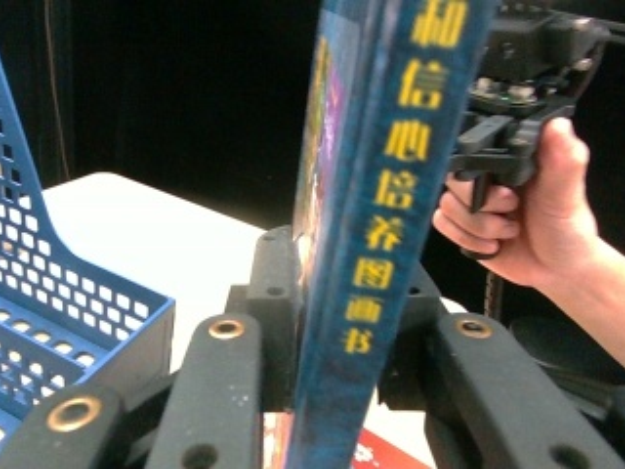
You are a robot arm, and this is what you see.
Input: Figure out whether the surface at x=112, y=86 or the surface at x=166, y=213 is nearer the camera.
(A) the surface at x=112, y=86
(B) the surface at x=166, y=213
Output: (B) the surface at x=166, y=213
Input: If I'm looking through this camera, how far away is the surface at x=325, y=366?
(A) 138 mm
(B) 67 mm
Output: (B) 67 mm
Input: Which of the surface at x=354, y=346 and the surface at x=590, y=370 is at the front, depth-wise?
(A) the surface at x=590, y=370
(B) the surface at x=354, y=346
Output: (B) the surface at x=354, y=346
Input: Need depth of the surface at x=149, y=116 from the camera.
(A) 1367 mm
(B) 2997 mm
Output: (A) 1367 mm
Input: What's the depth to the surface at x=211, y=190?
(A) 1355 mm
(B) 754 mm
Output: (A) 1355 mm
